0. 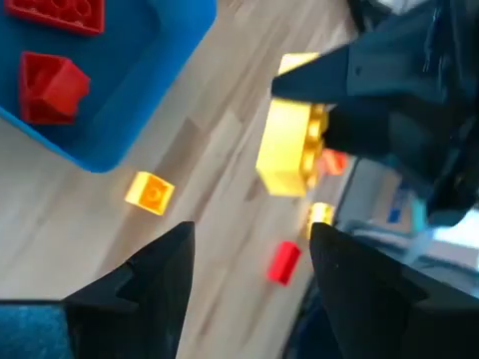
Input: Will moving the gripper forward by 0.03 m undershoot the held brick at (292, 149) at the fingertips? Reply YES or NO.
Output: YES
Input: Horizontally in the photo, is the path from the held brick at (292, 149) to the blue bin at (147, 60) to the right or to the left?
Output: Left
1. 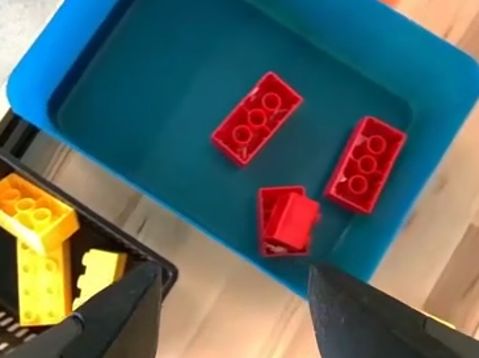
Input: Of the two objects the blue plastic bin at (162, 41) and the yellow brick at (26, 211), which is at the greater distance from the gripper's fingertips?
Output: The blue plastic bin
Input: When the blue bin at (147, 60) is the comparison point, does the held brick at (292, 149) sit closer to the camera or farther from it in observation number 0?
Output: Closer
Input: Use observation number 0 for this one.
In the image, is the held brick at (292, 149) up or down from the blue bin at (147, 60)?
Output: Down
